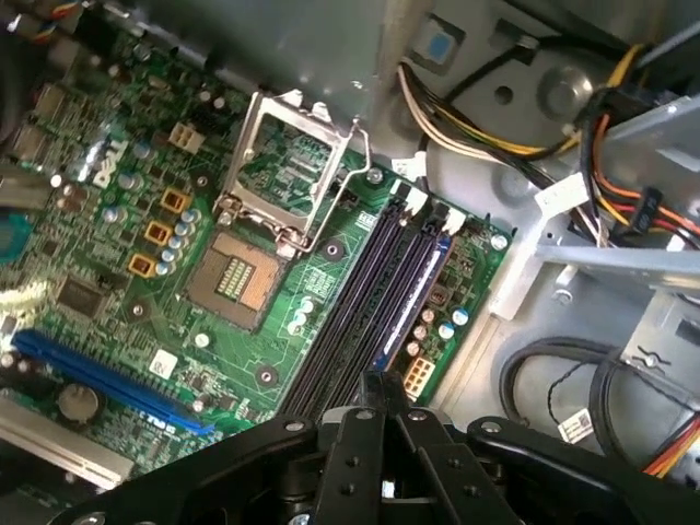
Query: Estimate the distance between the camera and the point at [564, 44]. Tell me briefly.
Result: Roughly 22.3 cm.
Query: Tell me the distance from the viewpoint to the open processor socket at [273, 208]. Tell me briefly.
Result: Close to 21.1 cm.
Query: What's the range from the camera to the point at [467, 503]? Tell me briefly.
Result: Depth: 7.6 cm.
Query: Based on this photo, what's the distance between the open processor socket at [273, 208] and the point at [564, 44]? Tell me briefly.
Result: Straight line: 17.3 cm.
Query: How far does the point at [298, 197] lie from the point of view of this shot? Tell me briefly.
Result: 21.9 cm from the camera.
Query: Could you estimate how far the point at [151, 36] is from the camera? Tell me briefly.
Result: Somewhere near 21.5 cm.
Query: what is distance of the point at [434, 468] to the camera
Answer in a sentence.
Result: It's about 8.9 cm away.
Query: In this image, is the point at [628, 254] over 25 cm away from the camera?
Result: No
